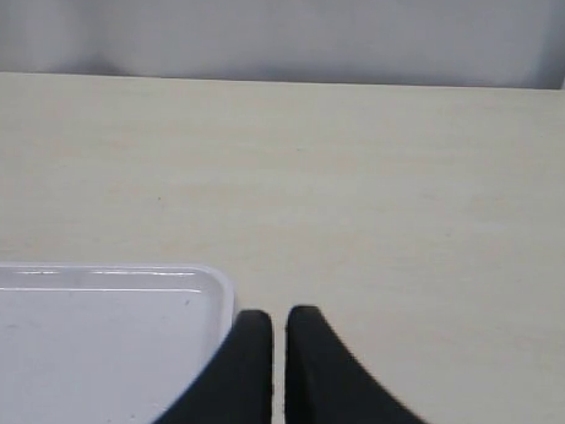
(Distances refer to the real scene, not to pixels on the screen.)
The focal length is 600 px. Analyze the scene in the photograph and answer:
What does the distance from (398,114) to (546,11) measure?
20.4cm

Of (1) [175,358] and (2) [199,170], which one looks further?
(2) [199,170]

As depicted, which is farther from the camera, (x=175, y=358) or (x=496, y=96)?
(x=496, y=96)

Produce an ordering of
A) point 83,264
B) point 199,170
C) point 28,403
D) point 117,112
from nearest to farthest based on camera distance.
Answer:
point 28,403
point 83,264
point 199,170
point 117,112

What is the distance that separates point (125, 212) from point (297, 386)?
0.40 metres

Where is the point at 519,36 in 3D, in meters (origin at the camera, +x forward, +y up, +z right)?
(0.699, 0.198, 0.266)

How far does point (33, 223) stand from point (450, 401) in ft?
1.07

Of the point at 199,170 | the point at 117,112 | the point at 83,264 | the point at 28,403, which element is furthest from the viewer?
the point at 117,112

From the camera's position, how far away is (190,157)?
55.7 centimetres

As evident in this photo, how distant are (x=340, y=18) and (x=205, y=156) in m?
0.25

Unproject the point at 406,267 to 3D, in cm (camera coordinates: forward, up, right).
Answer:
(43.8, -4.0, 8.9)

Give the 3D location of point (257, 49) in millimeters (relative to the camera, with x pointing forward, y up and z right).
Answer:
(714, 192, -29)

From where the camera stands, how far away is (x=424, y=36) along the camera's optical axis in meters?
0.70

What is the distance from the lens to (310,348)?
0.10 metres

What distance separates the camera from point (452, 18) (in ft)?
2.26

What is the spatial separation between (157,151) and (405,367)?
0.31m

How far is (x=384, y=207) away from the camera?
499mm

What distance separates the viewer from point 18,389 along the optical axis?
34.0 centimetres

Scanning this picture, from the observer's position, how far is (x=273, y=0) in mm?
679

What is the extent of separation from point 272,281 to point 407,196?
0.16m

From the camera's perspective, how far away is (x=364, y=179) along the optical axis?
1.753 ft

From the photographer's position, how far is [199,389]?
0.08m

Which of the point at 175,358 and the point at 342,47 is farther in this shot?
the point at 342,47
